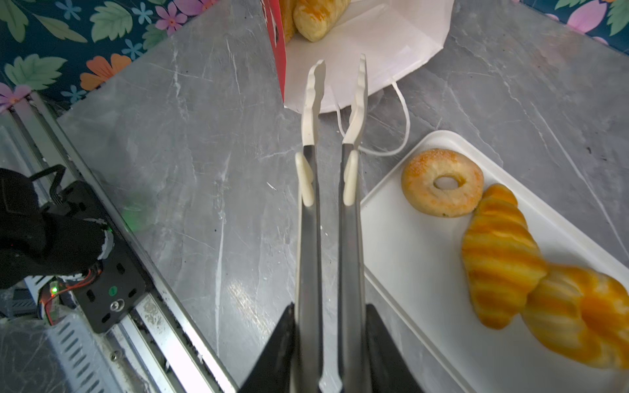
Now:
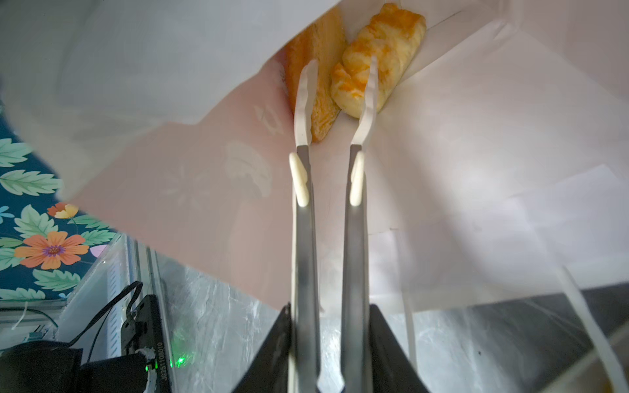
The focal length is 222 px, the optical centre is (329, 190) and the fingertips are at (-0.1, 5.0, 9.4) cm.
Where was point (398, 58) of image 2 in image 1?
[336, 7]
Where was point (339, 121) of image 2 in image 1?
[296, 39]
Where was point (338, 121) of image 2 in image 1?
[295, 38]
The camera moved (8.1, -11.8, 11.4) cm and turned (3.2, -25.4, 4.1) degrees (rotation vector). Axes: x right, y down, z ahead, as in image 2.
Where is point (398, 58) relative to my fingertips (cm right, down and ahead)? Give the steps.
Match in image 1: (336, 7)
Lens distortion: small, but non-square pixels can throw off triangulation
Depth ≈ 20.8 cm
Right of the camera ≈ 6.5 cm
Down from the camera ≈ -11.6 cm
From the fingertips = (right, down, depth) - fingertips = (6.5, -11.6, 20.8) - (-0.1, 5.0, 9.4) = (6.6, -16.6, 11.4) cm
Is that point where the fingertips would close? no
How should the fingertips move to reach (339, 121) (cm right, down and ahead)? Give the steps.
Match in image 1: (296, 39)
Lens distortion: small, but non-square pixels can throw off triangulation
Depth ≈ 24.9 cm
Right of the camera ≈ 1.2 cm
Down from the camera ≈ -7.3 cm
From the fingertips = (right, down, depth) - fingertips = (1.2, -7.3, 24.9) - (-0.1, 5.0, 9.4) = (1.3, -12.3, 15.5) cm
Is that point where the fingertips would close? no
